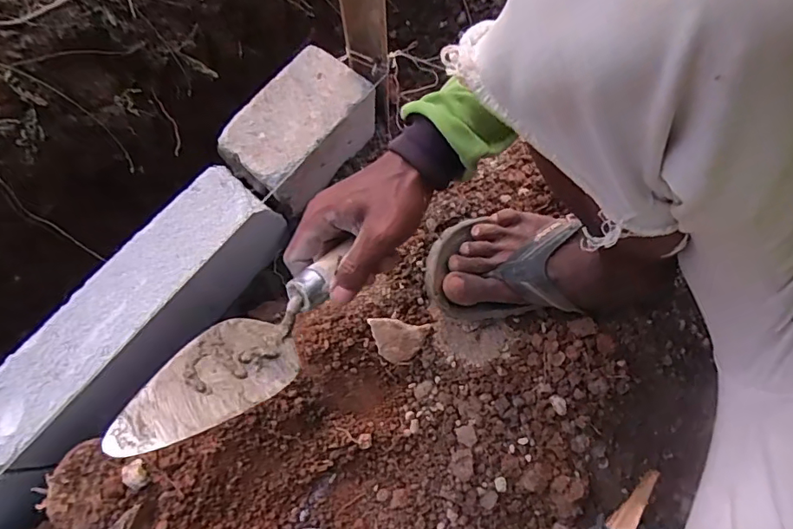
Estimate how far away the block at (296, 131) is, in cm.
62.3
